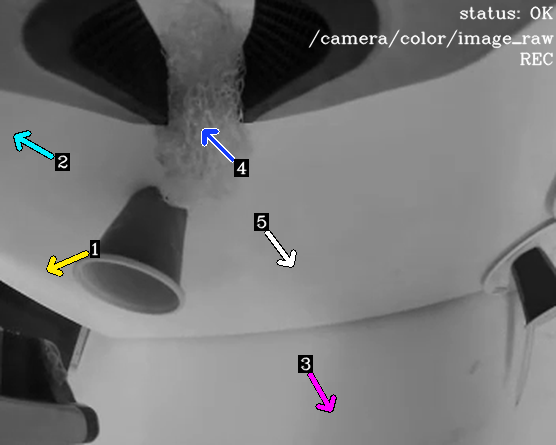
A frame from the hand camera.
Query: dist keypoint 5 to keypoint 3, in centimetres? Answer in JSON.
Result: {"estimate_cm": 23.8}
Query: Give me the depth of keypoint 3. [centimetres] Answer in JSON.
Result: {"estimate_cm": 30.0}
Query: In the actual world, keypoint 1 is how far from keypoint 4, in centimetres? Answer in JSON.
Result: {"estimate_cm": 37.8}
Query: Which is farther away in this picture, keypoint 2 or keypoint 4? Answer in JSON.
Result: {"estimate": "keypoint 2"}
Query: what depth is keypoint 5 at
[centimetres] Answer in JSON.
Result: {"estimate_cm": 25.6}
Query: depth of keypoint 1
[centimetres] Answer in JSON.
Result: {"estimate_cm": 25.2}
